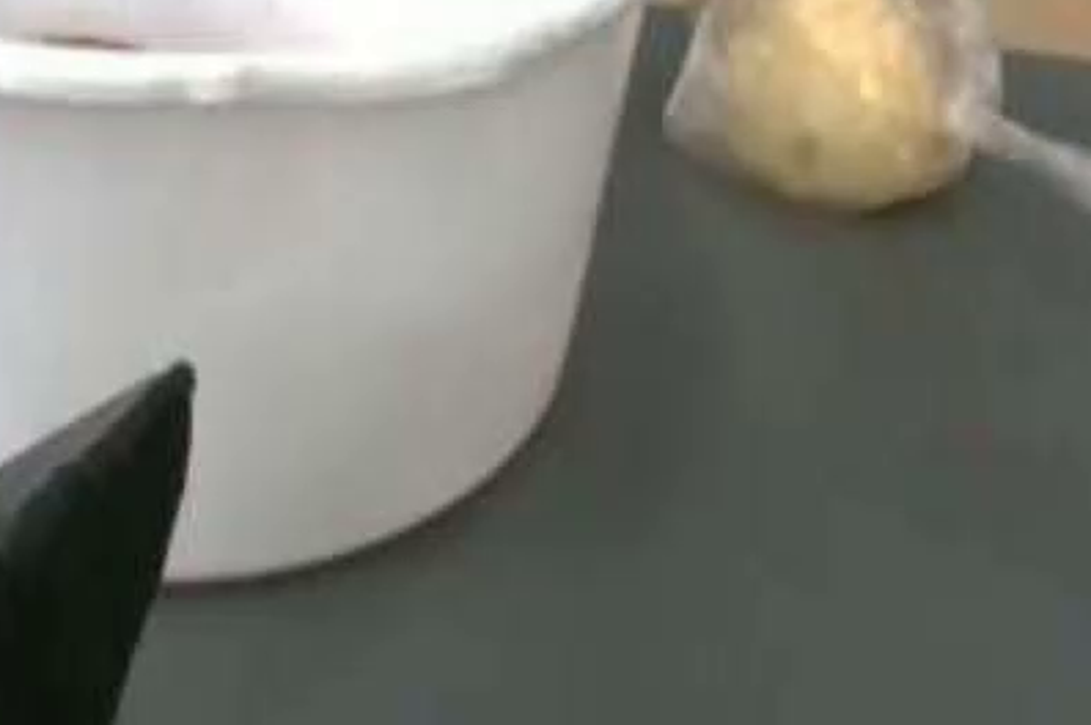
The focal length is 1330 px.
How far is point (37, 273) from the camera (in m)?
0.230
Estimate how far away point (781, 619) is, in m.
0.294
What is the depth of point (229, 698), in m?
0.257
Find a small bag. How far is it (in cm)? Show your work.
Position in the image: (839, 78)
Endpoints: (756, 179), (987, 16)
Span in pixels = √((987 - 756)² + (179 - 16)²) = 283 px
True span ≈ 9.2 cm
Distance from the camera = focal length · true span / span in pixels = 1330 · 9.2 / 283 = 43.2 cm
